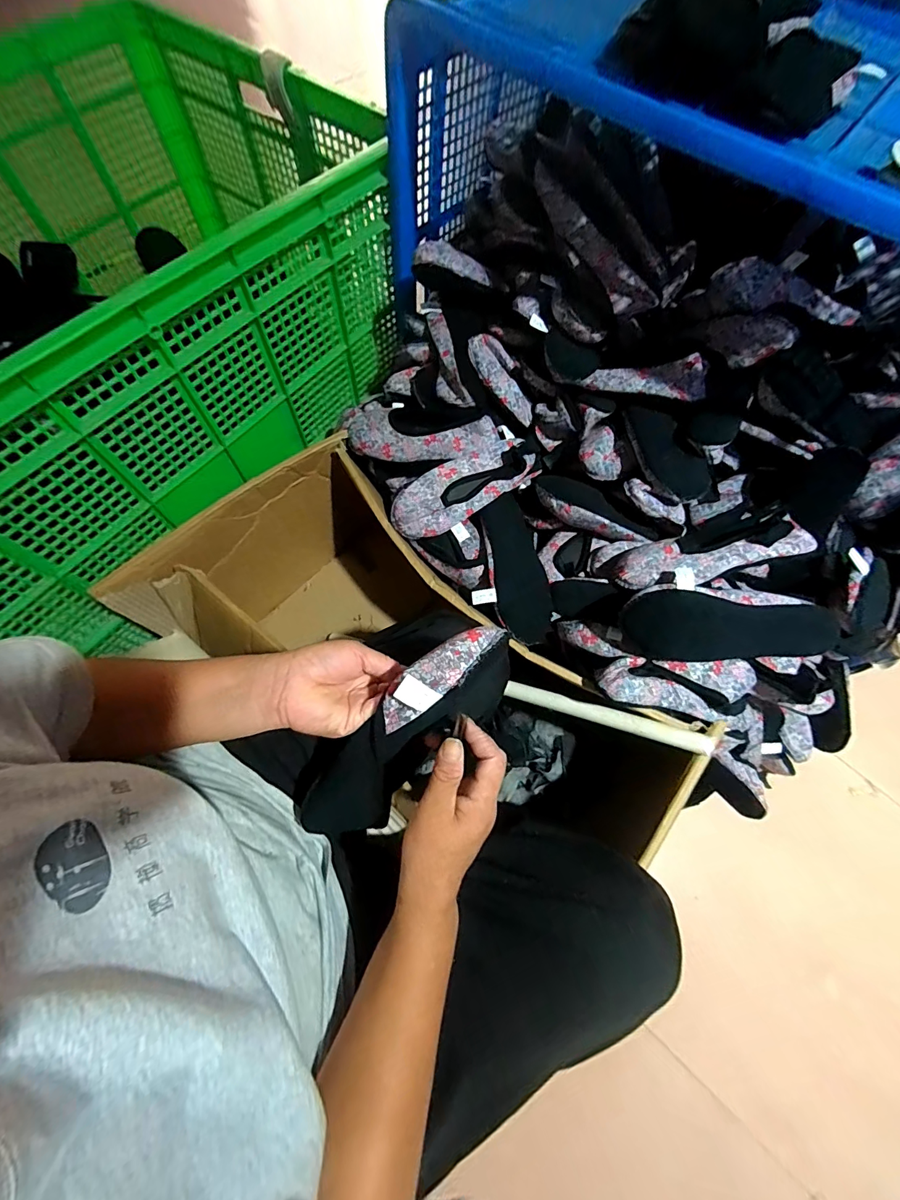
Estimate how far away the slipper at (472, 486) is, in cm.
68.9
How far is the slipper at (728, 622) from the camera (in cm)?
55.9
